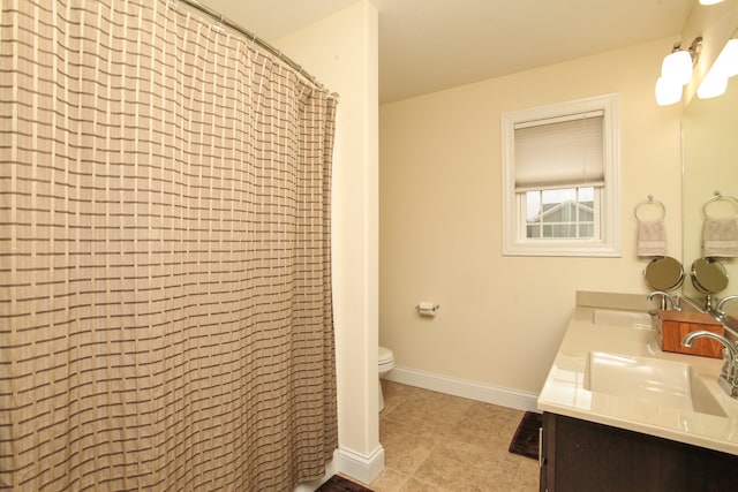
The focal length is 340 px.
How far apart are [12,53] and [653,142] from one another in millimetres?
2790

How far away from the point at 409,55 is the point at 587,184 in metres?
1.44

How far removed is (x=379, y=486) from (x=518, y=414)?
1200mm

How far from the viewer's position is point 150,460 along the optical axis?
3.12 feet

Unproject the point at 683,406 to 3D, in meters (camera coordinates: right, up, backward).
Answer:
(1.07, -0.55, -1.15)

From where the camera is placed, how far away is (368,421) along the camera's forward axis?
5.57 ft

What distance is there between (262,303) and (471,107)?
7.04ft

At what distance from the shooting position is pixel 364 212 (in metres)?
1.68

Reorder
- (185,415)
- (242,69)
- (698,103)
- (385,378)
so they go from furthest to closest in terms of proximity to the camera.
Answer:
(385,378) → (698,103) → (242,69) → (185,415)

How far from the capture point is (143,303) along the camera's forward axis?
3.13 feet

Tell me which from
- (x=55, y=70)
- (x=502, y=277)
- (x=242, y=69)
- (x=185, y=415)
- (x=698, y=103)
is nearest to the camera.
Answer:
(x=55, y=70)

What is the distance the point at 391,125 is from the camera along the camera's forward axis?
9.77ft

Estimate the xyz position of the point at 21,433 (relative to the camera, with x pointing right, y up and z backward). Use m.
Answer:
(-0.75, -0.41, -0.73)

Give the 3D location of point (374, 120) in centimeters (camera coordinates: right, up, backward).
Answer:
(3, 64, -173)

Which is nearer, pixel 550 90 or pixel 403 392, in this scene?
pixel 550 90

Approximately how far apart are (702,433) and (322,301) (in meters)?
1.33

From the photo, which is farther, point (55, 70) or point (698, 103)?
point (698, 103)

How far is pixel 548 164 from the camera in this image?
7.77 ft

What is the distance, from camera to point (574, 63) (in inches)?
87.6

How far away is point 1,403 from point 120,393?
236mm

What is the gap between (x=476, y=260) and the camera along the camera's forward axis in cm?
258

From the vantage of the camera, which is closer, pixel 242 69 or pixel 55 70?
pixel 55 70

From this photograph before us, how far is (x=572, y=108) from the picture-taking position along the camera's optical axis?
7.32ft
